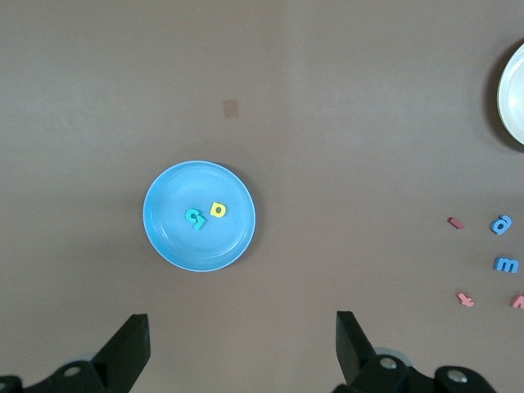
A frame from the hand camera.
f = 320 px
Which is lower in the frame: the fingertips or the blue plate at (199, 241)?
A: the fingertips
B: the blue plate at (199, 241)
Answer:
A
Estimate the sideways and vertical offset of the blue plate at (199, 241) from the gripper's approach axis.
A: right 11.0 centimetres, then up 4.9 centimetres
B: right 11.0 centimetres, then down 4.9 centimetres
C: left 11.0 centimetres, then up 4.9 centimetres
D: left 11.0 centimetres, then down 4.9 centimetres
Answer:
D
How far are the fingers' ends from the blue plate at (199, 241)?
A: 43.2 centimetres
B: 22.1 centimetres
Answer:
A
